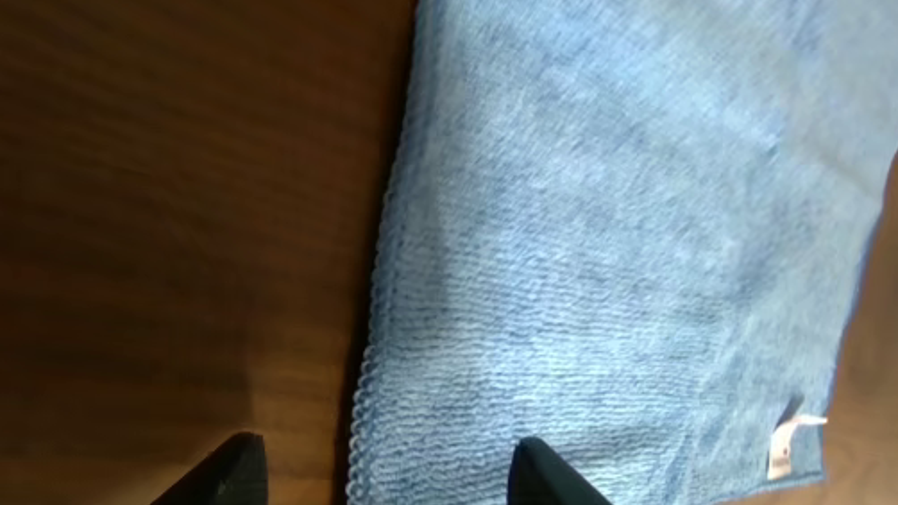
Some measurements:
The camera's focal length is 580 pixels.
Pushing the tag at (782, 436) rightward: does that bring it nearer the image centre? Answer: no
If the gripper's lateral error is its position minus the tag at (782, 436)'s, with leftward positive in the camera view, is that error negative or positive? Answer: positive
